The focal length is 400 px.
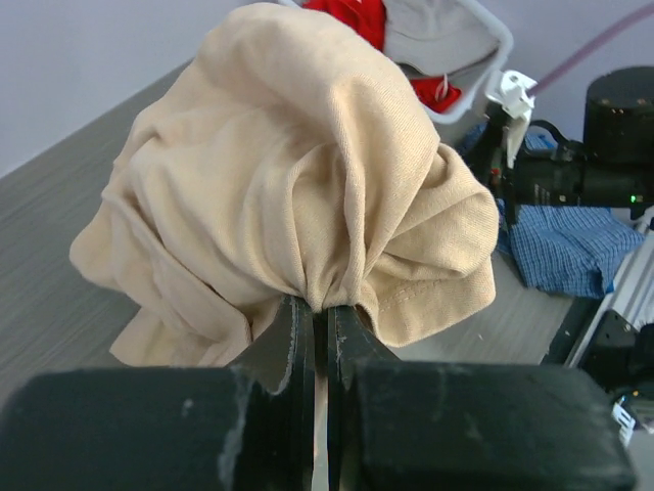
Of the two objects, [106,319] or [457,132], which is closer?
[106,319]

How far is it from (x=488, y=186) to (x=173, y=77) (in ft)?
1.59

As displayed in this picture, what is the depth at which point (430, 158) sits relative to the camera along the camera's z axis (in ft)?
0.39

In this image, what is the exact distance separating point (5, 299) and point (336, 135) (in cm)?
50.7

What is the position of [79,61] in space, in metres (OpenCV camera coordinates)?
(-0.290, -0.216, 0.462)

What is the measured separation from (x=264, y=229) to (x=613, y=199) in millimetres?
358

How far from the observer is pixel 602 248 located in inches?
24.21

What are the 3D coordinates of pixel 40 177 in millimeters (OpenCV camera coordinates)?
(-366, -89, 504)

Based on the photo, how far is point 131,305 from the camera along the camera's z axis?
48.2 centimetres

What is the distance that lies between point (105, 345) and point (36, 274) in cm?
11.8

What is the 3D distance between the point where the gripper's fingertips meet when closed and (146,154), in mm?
88

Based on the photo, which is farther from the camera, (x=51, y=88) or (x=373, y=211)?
(x=51, y=88)

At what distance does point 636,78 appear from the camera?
0.31 meters

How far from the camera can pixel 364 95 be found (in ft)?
0.39

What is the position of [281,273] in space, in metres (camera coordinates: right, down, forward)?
(-0.015, 0.008, 0.126)

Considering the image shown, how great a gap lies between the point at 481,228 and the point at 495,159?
29.1cm

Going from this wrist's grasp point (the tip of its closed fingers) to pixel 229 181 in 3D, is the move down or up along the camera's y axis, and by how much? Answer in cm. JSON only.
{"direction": "up", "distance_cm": 4.1}

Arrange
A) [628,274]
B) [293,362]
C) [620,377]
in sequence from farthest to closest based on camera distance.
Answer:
1. [628,274]
2. [620,377]
3. [293,362]

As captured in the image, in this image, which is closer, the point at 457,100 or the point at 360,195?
the point at 360,195

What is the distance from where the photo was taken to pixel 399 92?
0.395 feet

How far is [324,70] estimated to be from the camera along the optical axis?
0.12 m

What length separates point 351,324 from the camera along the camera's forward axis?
0.10 m

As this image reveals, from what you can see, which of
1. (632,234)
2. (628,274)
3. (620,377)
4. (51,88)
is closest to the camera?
(51,88)

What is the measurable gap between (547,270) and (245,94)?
0.60 m

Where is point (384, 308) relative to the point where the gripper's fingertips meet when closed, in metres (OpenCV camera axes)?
(0.023, 0.003, -0.007)

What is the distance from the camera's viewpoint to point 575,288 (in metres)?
0.62

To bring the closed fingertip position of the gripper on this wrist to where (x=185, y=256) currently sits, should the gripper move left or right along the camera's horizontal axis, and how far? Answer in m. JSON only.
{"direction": "left", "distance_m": 0.048}
